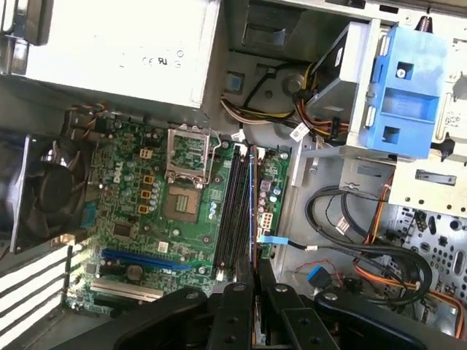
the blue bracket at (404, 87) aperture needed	4.6 centimeters
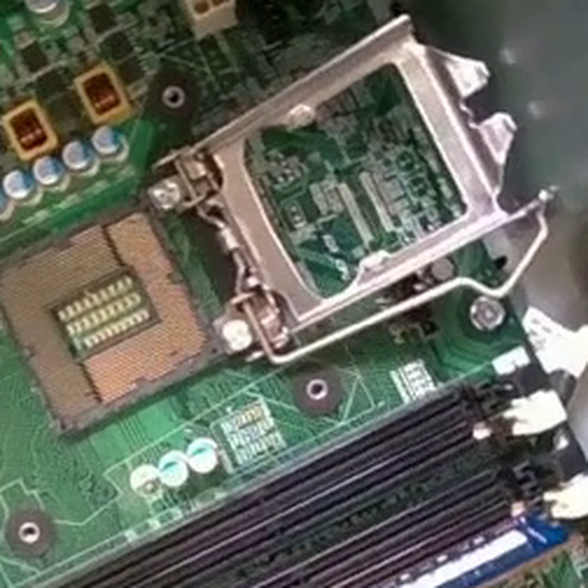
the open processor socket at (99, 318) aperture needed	3.9 centimeters
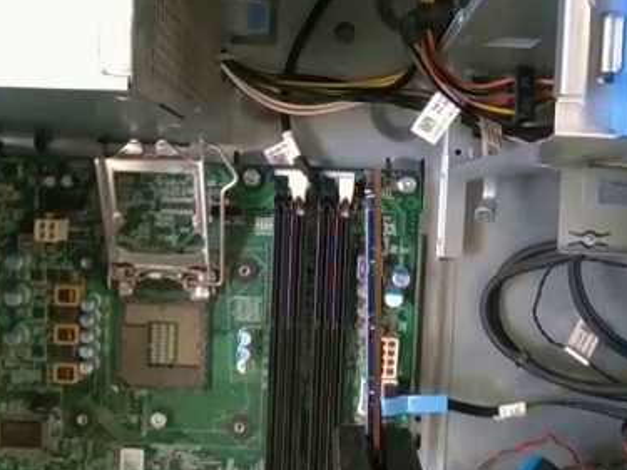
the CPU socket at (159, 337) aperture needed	4.0 centimeters
